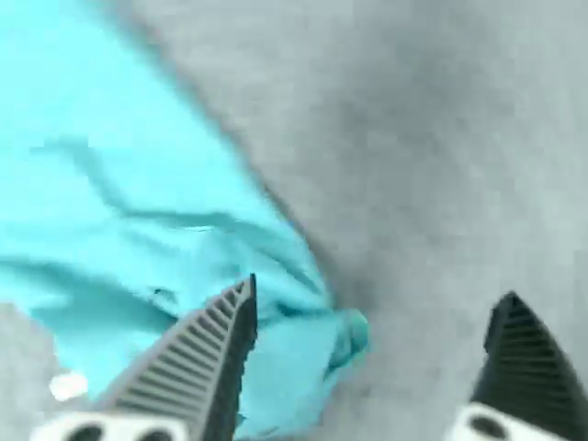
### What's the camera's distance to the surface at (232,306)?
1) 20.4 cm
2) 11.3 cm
2)

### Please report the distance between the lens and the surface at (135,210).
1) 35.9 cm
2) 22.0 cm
2)

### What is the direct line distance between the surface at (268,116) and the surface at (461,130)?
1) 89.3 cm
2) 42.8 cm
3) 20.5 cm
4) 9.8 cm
4)

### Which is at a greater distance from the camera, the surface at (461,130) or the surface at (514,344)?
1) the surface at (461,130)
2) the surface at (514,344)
1)

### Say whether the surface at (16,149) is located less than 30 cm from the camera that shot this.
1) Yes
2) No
1)

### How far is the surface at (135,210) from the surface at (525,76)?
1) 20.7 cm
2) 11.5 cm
1)

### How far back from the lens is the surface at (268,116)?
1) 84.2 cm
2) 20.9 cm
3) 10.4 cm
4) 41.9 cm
2)

